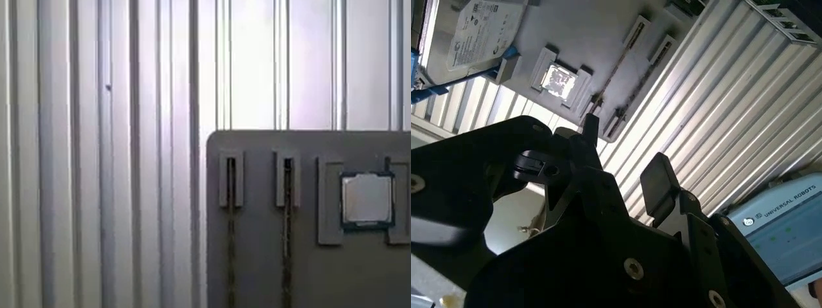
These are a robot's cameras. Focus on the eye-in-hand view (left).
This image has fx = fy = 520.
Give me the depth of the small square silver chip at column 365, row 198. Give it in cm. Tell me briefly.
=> 32.8 cm from the camera.
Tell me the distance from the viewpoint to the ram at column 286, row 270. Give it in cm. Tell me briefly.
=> Roughly 33.8 cm.
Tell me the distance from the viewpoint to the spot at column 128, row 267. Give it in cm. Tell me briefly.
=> 35.3 cm from the camera.
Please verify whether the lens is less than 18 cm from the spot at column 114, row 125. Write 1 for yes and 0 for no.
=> 0
